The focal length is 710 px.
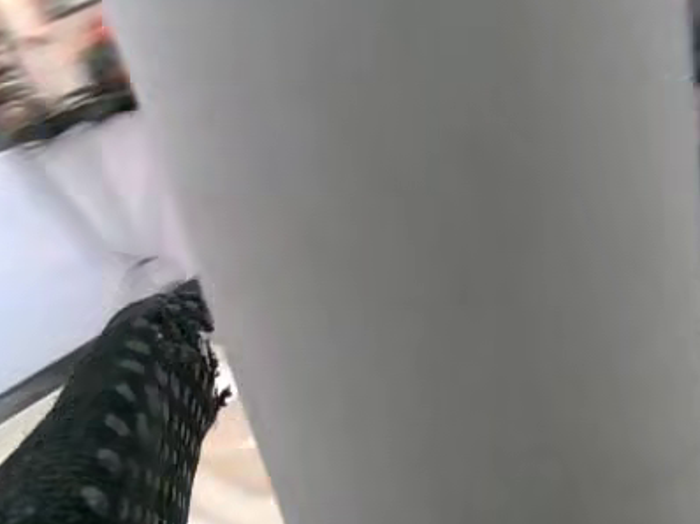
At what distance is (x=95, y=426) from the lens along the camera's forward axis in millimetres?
64

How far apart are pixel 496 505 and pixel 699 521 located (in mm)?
17

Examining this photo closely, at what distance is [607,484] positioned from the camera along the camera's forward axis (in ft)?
0.168

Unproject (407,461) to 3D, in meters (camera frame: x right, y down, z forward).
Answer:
(0.004, 0.014, 0.051)

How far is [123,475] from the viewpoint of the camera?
0.205 ft

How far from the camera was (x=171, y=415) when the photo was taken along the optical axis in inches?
2.87

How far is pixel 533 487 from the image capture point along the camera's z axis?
0.050 metres

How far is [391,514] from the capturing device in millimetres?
53

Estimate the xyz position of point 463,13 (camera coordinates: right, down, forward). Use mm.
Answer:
(6, -13, 39)

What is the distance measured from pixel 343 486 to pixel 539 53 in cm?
3.4

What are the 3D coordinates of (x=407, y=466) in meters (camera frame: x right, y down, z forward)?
(0.004, 0.015, 0.051)

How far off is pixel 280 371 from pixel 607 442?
0.024 meters

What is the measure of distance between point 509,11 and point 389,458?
0.031 metres

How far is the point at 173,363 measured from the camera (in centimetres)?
7.6

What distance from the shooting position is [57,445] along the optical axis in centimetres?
6.2

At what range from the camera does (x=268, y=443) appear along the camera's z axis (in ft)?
0.181
